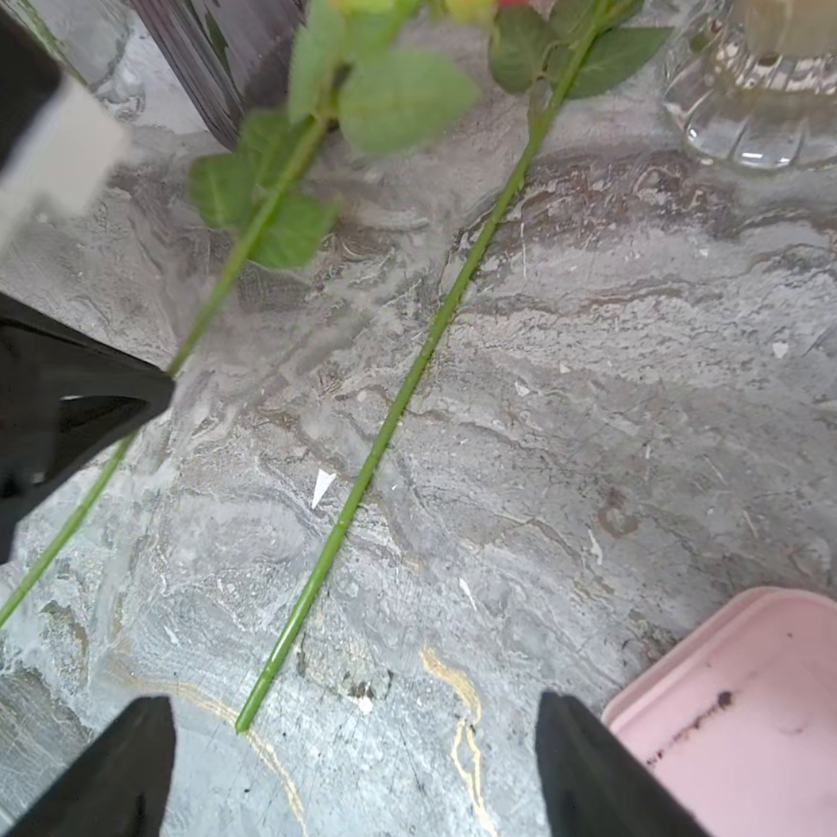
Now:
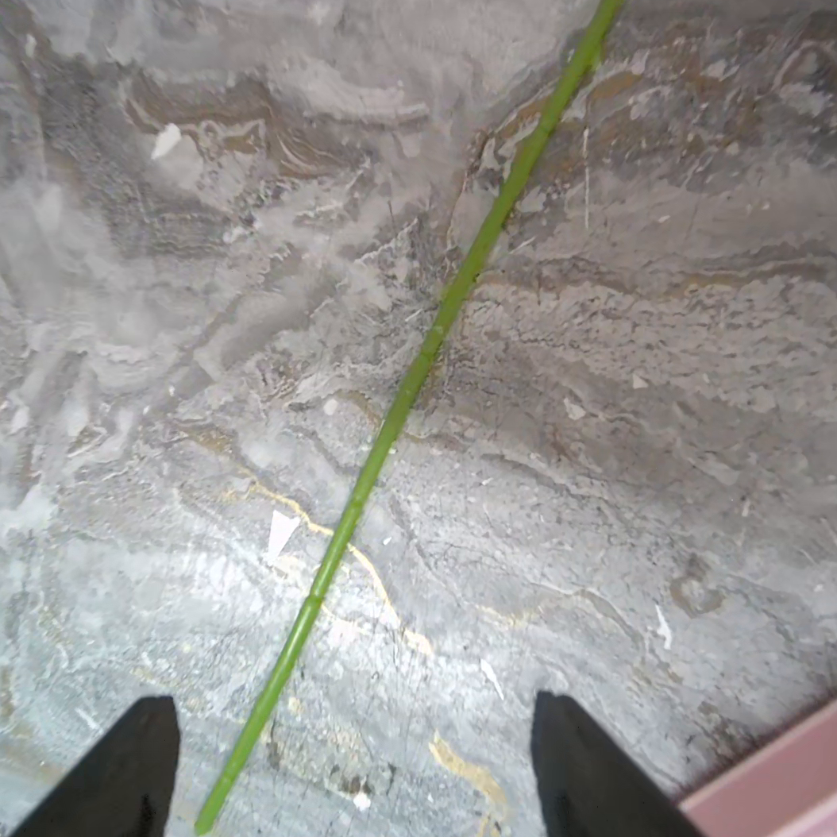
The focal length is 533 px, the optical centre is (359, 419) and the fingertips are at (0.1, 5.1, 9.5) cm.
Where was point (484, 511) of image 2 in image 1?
[461, 463]
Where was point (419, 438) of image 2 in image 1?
[418, 414]
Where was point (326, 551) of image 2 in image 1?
[351, 495]
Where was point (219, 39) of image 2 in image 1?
[314, 195]
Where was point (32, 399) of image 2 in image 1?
[176, 401]
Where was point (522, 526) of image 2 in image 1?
[488, 472]
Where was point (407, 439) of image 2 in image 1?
[410, 414]
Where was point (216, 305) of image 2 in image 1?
[296, 337]
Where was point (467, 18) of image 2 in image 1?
[452, 173]
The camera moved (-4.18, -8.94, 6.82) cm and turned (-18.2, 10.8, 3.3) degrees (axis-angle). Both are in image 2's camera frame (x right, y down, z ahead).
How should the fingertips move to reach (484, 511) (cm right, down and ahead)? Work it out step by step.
Same point in image 1: (461, 463)
Lens distortion: small
Corrected for the turn = (461, 463) rotated by (18.2, -10.8, -3.3) degrees = (357, 288)
Shift in y = 288 - 511 = -223 px
Pixels from centre = 288 - 419 = -131 px
Depth = (focal length * move down - pixels from centre * move ahead) / shift = (533 * (-8.94) - (-131) * 6.82) / (-223) = (-4765.02 - (-893.42)) / (-223) = -3871.6 / (-223) = 17.4 cm
Right of the camera: about 4.1 cm
Down from the camera: about 2.8 cm
From the fingertips = (right, down, depth) - fingertips = (4.1, 2.8, 17.4) - (0.1, 5.1, 9.5) = (4.0, -2.3, 7.9) cm
If I closed now, would that point be between the fingertips? no
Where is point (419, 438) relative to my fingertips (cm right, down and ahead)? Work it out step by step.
Same point in image 1: (418, 414)
Lens distortion: small
Corrected for the turn = (418, 414) rotated by (18.2, -10.8, -3.3) degrees = (311, 237)
Shift in y = 237 - 438 = -201 px
Pixels from centre = 237 - 419 = -182 px
Depth = (focal length * move down - pixels from centre * move ahead) / shift = (533 * (-8.94) - (-182) * 6.82) / (-201) = (-4765.02 - (-1241.24)) / (-201) = -3523.78 / (-201) = 17.5 cm
Right of the camera = (x - centre x) * depth / focal length = (419 - 359) * 17.5 / 533 = 2.0 cm
Down from the camera = (y - centre y) * depth / focal length = (438 - 419) * 17.5 / 533 = 0.6 cm
From the fingertips = (right, down, depth) - fingertips = (2.0, 0.6, 17.5) - (0.1, 5.1, 9.5) = (1.9, -4.5, 8.0) cm
If I closed now, would that point be between the fingertips? no
